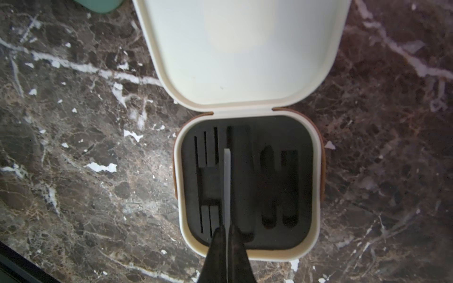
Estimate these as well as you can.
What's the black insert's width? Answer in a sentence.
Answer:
The span of the black insert from edge to edge is 3.8 in.
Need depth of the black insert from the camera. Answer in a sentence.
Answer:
The camera sees the black insert at a depth of 4.7 in.
